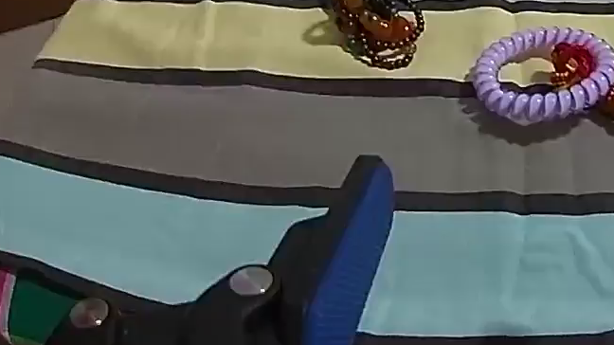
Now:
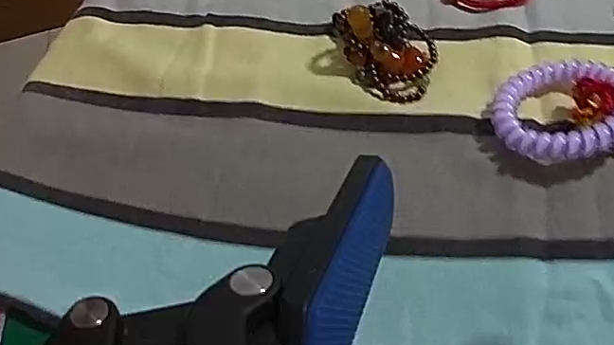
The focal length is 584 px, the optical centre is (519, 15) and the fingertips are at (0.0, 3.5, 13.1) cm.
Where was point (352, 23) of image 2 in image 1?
out of view
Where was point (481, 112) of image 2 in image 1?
[464, 76]
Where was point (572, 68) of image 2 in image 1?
[552, 35]
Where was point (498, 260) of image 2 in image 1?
[478, 213]
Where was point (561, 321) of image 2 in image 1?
[536, 271]
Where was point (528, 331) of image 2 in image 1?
[504, 280]
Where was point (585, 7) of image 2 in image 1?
out of view
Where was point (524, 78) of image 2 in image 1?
[506, 44]
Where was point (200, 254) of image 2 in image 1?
[201, 214]
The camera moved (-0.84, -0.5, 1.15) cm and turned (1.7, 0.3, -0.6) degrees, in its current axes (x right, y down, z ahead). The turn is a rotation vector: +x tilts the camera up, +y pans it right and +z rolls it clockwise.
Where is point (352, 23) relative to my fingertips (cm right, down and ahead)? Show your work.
In image 1: out of view, so can't triangulate
Depth ≈ 21.1 cm
Right of the camera ≈ -6.2 cm
Down from the camera ≈ 0.3 cm
From the fingertips = (right, down, depth) - fingertips = (-6.2, 0.3, 21.1) - (0.0, 3.5, 13.1) = (-6.2, -3.2, 8.0) cm
Between the fingers? no
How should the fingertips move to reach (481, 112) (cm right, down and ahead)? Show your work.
In image 1: (464, 76)
Lens distortion: small
Corrected for the turn = (464, 76) rotated by (-1.7, -0.3, 0.6) degrees = (460, 93)
Parallax in x = 460 - 481 = -21 px
Pixels from centre = 460 - 519 = -59 px
Depth = (focal length × move right - pixels from centre × move ahead) / parallax = (584 × (-0.84) - (-59) × 1.15) / (-21) = (-490.56 - (-67.85)) / (-21) = -422.71 / (-21) = 20.1 cm
Right of the camera = (x - centre x) × depth / focal length = (481 - 519) × 20.1 / 584 = -1.3 cm
Down from the camera = (y - centre y) × depth / focal length = (112 - 15) × 20.1 / 584 = 3.3 cm
From the fingertips = (right, down, depth) - fingertips = (-1.3, 3.3, 20.1) - (0.0, 3.5, 13.1) = (-1.3, -0.2, 7.0) cm
Between the fingers? no
